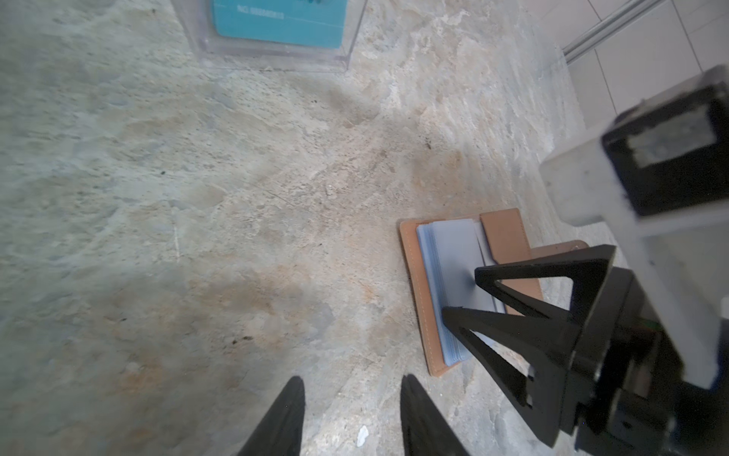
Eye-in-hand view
farther item, the card holder located at (428, 300) vs the spot at pixel (133, 185):
the card holder located at (428, 300)
depth of the spot at pixel (306, 30):
163 millimeters
the spot at pixel (213, 51) or the spot at pixel (138, 97) farther away:
the spot at pixel (213, 51)
